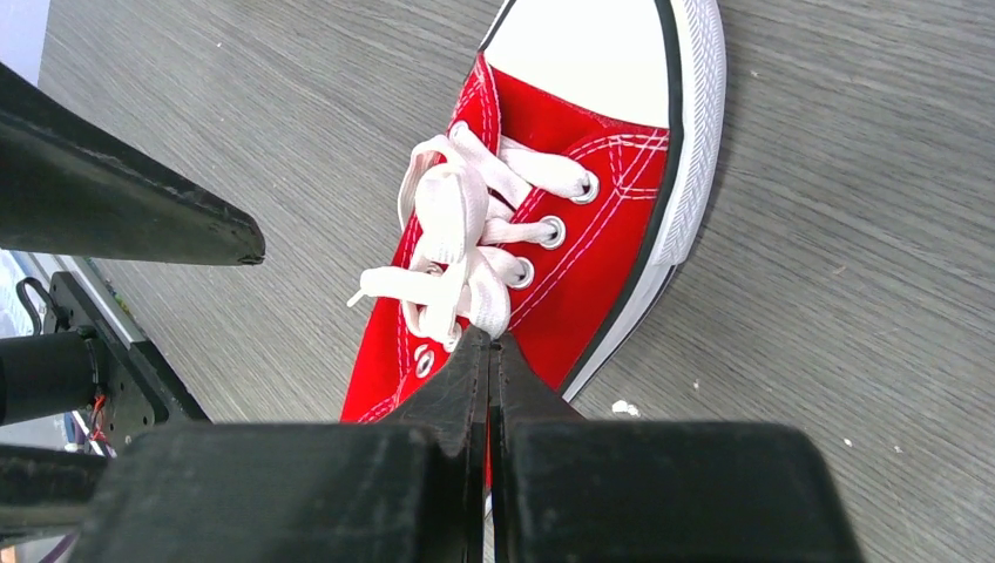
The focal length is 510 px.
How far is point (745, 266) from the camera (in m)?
0.163
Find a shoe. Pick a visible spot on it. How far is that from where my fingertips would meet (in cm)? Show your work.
Where the fingertips would meet: pixel (489, 340), depth ~ 14.9 cm
Shoe: pixel (554, 198), depth ~ 15.1 cm
Forward = object depth - fingertip depth = 15.1 - 14.9 = 0.2 cm
Right of the fingertips ~ 1.9 cm
Down from the fingertips ~ -4.2 cm
Distance = sqrt(forward**2 + right**2 + down**2) = sqrt(0.2**2 + 1.9**2 + (-4.2)**2) = 4.6 cm
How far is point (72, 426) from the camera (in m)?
0.423
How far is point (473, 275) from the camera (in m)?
0.139
